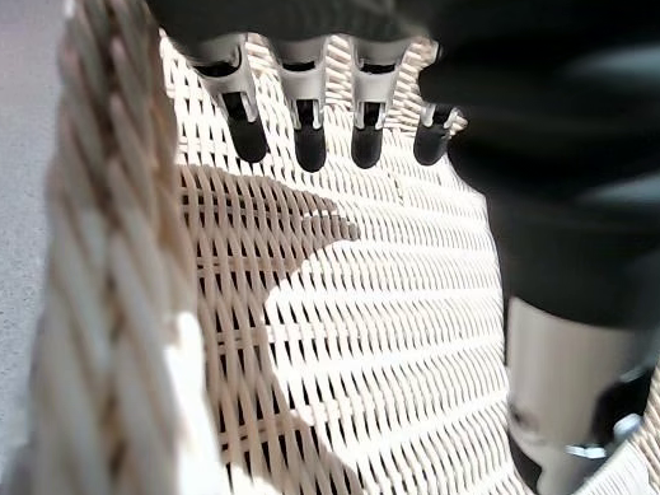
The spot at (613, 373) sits 6.3 centimetres from the camera.
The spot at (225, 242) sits 14.6 centimetres from the camera.
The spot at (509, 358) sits 7.4 centimetres from the camera.
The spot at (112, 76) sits 8.5 centimetres from the camera.
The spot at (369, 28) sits 7.6 centimetres from the camera.
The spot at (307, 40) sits 7.9 centimetres from the camera.
